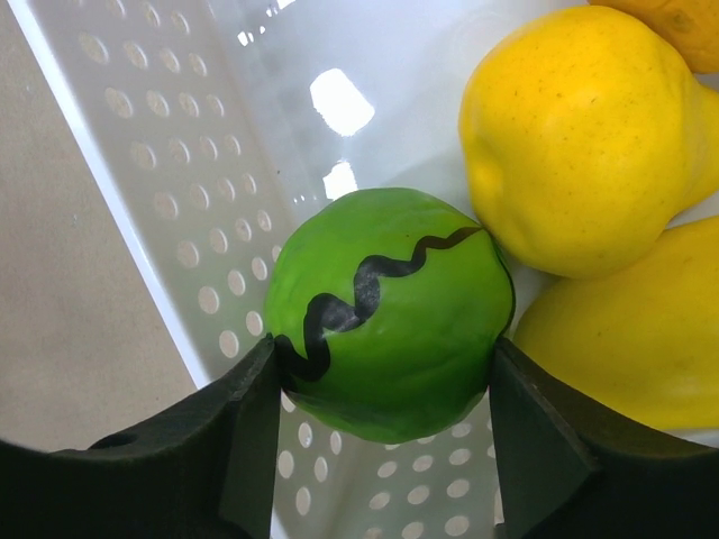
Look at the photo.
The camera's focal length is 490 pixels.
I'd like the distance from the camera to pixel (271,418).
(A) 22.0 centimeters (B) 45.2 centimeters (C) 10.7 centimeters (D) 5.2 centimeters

(C)

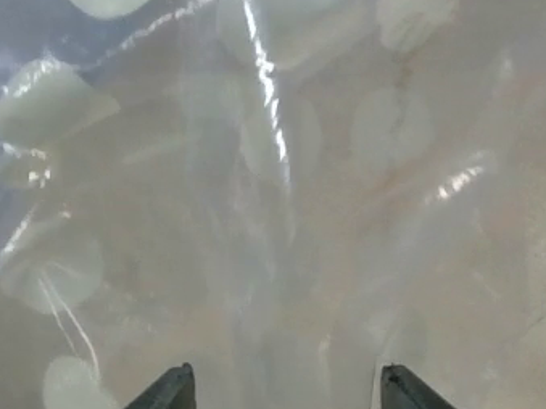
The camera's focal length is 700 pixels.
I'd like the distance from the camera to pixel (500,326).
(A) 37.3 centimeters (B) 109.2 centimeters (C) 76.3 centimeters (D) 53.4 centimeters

(A)

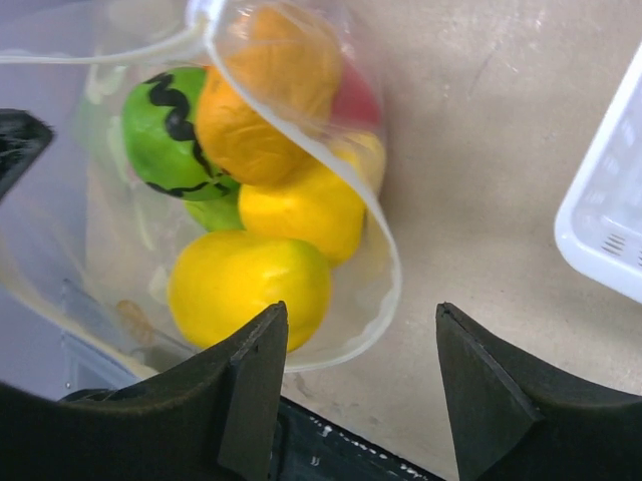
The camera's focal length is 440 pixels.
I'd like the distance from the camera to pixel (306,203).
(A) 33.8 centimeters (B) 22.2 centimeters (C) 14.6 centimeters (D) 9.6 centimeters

(B)

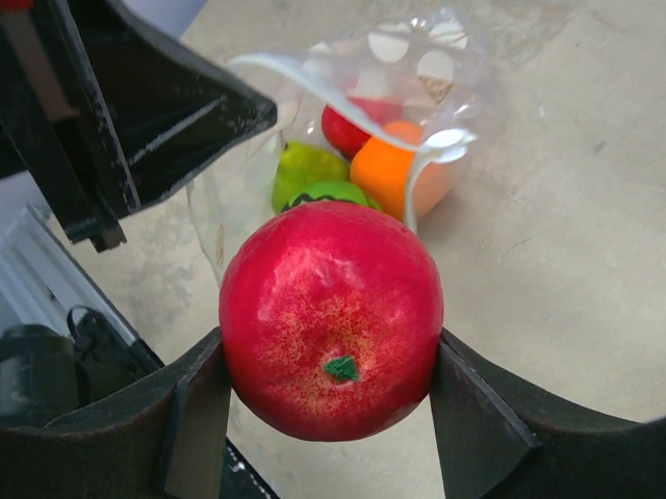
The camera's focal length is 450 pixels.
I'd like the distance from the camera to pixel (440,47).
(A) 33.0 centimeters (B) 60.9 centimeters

(A)

